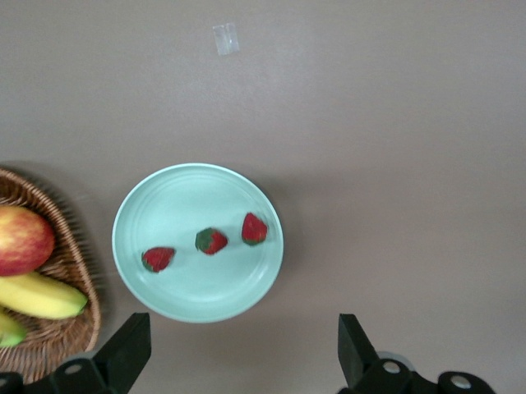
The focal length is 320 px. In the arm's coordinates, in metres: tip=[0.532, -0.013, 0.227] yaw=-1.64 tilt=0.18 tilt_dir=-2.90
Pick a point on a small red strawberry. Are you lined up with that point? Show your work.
Small red strawberry: at (210, 240)
Spot straight below the gripper: (246, 204)
Error right in the picture ≈ -0.042 m
Error up in the picture ≈ -0.033 m
Picture right, in the arm's axes = (cos(yaw), sin(yaw)) = (cos(-1.64), sin(-1.64)) = (-0.069, -0.998)
Picture up, in the arm's axes = (-sin(yaw), cos(yaw)) = (0.998, -0.069)
Move = error right * picture right + error up * picture up = -0.042 * (-0.069, -0.998) + (-0.033) * (0.998, -0.069) = (-0.030, 0.044) m
Goal = tip + move = (0.532, -0.013) + (-0.030, 0.044) = (0.502, 0.031) m
Length of the move = sqrt((-0.030)^2 + 0.044^2) = 0.053 m
Lined up (within 0.02 m)? 0.053 >= 0.02, so no
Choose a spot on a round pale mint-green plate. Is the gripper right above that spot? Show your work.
Round pale mint-green plate: at (185, 199)
Spot straight below the gripper: (246, 204)
Error right in the picture ≈ -0.072 m
Error up in the picture ≈ 0.009 m
Picture right, in the arm's axes = (cos(yaw), sin(yaw)) = (cos(-1.64), sin(-1.64)) = (-0.069, -0.998)
Picture up, in the arm's axes = (-sin(yaw), cos(yaw)) = (0.998, -0.069)
Move = error right * picture right + error up * picture up = -0.072 * (-0.069, -0.998) + 0.009 * (0.998, -0.069) = (0.014, 0.071) m
Goal = tip + move = (0.532, -0.013) + (0.014, 0.071) = (0.546, 0.058) m
Length of the move = sqrt(0.014^2 + 0.071^2) = 0.072 m
Lined up (within 0.02 m)? 0.072 >= 0.02, so no
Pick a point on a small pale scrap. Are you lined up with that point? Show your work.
Small pale scrap: at (225, 34)
Spot straight below the gripper: (246, 204)
Error right in the picture ≈ -0.016 m
Error up in the picture ≈ 0.190 m
Picture right, in the arm's axes = (cos(yaw), sin(yaw)) = (cos(-1.64), sin(-1.64)) = (-0.069, -0.998)
Picture up, in the arm's axes = (-sin(yaw), cos(yaw)) = (0.998, -0.069)
Move = error right * picture right + error up * picture up = -0.016 * (-0.069, -0.998) + 0.190 * (0.998, -0.069) = (0.191, 0.003) m
Goal = tip + move = (0.532, -0.013) + (0.191, 0.003) = (0.723, -0.010) m
Length of the move = sqrt(0.191^2 + 0.003^2) = 0.191 m
Lined up (within 0.02 m)? 0.191 >= 0.02, so no
